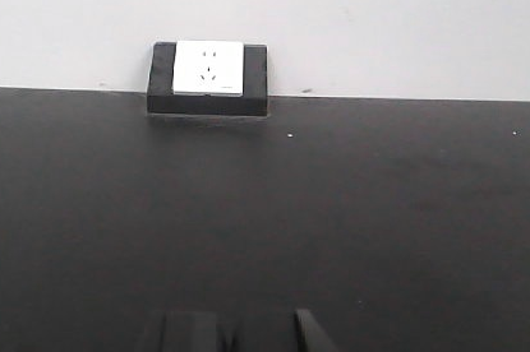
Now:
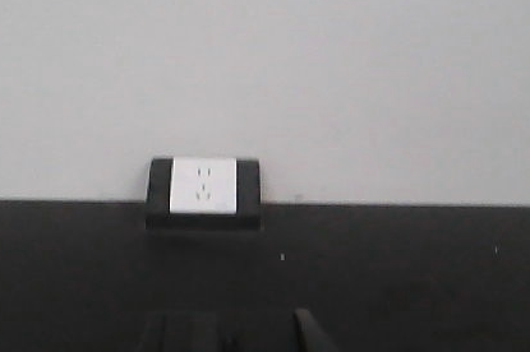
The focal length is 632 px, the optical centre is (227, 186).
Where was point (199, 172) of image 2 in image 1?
[204, 55]
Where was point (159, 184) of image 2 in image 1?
[161, 66]
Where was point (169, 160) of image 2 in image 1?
[172, 44]
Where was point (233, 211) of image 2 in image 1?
[238, 93]
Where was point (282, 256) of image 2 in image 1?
[290, 135]
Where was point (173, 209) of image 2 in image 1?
[176, 91]
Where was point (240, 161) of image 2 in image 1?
[247, 46]
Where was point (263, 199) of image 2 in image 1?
[270, 91]
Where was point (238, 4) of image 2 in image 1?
out of view
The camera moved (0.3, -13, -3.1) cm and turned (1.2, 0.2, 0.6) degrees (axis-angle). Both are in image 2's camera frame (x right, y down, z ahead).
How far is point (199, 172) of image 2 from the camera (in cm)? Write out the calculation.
Match in image 1: (204, 55)
Lens distortion: small
Without the rotation = (204, 55) rotated by (-1.2, -0.2, -0.6) degrees = (201, 69)
Disparity in y = 69 - 172 = -103 px
Pixels from centre = 69 - 186 = -117 px
Depth = (focal length · move down - pixels from centre · move ahead) / disparity = (632 · (-13) - (-117) · (-3.1)) / (-103) = (-8216 - 362.7) / (-103) = -8578.7 / (-103) = 83.3 cm
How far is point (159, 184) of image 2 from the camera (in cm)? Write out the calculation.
Match in image 1: (161, 66)
Lens distortion: small
Without the rotation = (161, 66) rotated by (-1.2, -0.2, -0.6) degrees = (158, 80)
Disparity in y = 80 - 184 = -104 px
Pixels from centre = 80 - 186 = -106 px
Depth = (focal length · move down - pixels from centre · move ahead) / disparity = (632 · (-13) - (-106) · (-3.1)) / (-104) = (-8216 - 328.6) / (-104) = -8544.6 / (-104) = 82.2 cm
